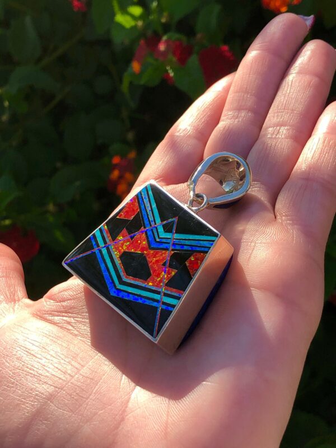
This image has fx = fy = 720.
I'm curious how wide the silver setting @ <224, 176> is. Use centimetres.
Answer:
About 1.8 centimetres
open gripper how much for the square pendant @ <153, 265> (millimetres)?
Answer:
About 39 millimetres
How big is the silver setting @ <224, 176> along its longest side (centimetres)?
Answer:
About 2.5 centimetres
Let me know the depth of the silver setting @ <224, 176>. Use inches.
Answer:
About 10.1 inches
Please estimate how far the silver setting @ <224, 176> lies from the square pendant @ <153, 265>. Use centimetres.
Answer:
About 4.7 centimetres
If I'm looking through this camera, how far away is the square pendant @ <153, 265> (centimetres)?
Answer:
About 23.0 centimetres
